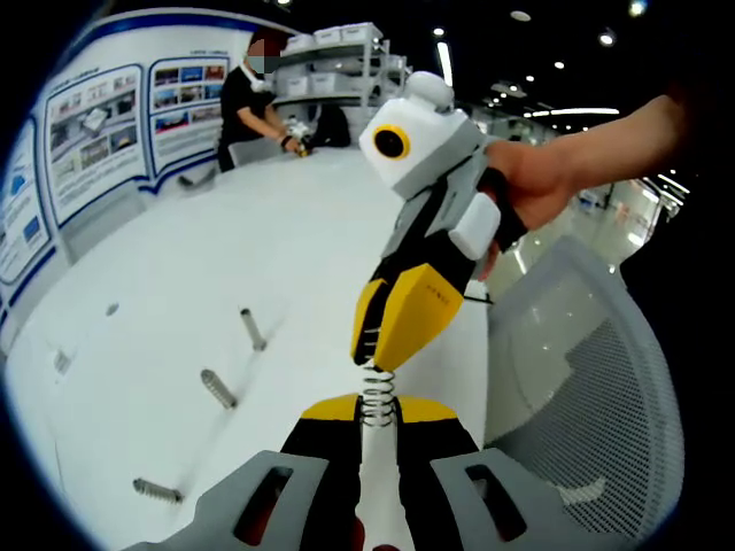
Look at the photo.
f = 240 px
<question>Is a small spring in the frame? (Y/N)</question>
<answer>Y</answer>
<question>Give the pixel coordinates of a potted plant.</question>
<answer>I can't spot any potted plant.</answer>
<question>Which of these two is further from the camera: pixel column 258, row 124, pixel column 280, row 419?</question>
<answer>Pixel column 258, row 124</answer>
